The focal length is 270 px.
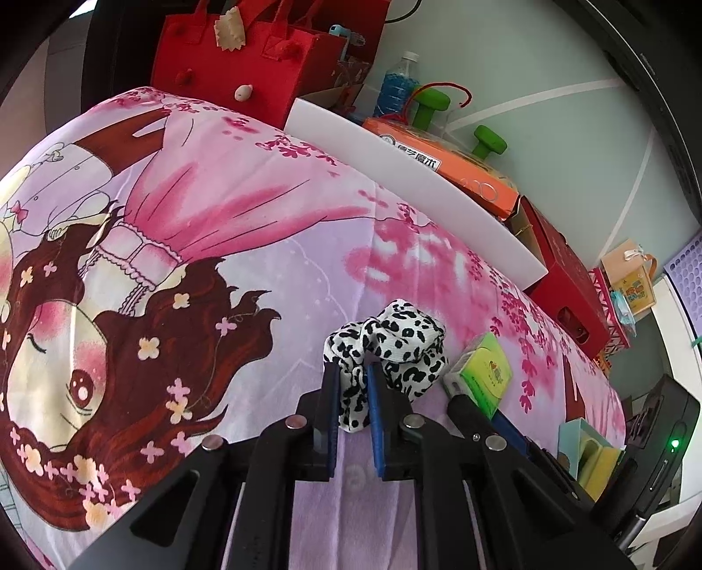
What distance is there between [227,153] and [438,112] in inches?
18.87

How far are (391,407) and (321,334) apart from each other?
0.259 ft

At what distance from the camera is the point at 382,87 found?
0.399 metres

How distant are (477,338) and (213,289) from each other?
0.642 feet

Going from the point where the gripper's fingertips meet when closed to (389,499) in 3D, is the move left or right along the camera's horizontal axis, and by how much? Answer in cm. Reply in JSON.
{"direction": "right", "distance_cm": 2.2}

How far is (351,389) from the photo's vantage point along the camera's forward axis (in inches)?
4.69

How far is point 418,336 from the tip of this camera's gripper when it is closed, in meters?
0.038

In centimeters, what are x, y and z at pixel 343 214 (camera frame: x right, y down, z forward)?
(-0.5, -7.3, 21.8)

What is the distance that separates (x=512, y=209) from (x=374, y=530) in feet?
1.170

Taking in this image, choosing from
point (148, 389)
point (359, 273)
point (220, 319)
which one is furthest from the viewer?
point (359, 273)

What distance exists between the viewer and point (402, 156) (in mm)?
273

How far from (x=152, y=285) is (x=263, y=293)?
0.067 meters

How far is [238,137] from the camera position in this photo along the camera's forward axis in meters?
0.215

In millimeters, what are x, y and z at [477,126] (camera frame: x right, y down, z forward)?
(275, -379, 443)

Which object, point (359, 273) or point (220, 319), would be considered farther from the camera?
point (359, 273)

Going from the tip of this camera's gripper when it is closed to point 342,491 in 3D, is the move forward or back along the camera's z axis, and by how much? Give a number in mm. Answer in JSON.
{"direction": "back", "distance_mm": 18}

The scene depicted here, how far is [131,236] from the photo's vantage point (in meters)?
0.123

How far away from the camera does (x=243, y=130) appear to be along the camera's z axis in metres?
0.224

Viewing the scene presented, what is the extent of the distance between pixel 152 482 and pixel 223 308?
10.0cm

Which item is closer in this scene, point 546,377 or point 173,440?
point 173,440

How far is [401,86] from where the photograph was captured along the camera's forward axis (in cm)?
38.3

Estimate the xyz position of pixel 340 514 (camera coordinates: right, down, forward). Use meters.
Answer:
(-0.005, 0.107, 0.105)

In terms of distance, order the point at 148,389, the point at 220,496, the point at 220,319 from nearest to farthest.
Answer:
the point at 220,496 < the point at 148,389 < the point at 220,319

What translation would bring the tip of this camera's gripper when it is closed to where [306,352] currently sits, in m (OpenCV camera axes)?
(-0.024, -0.007, 0.014)

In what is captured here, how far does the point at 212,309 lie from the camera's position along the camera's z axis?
13.1 cm

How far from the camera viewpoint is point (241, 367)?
12.4 cm

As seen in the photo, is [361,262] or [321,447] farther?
[361,262]
